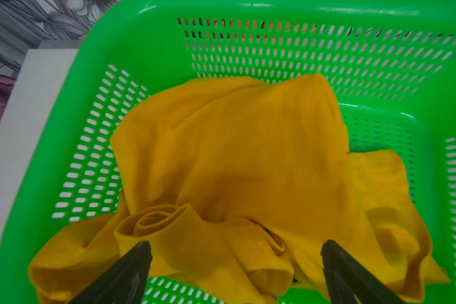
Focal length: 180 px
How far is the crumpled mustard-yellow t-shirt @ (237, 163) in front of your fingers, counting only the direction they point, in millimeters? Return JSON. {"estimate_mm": 77}
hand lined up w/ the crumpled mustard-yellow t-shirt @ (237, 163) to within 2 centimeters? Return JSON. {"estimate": true}
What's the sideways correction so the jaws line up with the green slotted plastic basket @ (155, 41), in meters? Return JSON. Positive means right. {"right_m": -0.078}
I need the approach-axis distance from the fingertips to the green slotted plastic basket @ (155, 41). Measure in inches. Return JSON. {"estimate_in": 5.6}
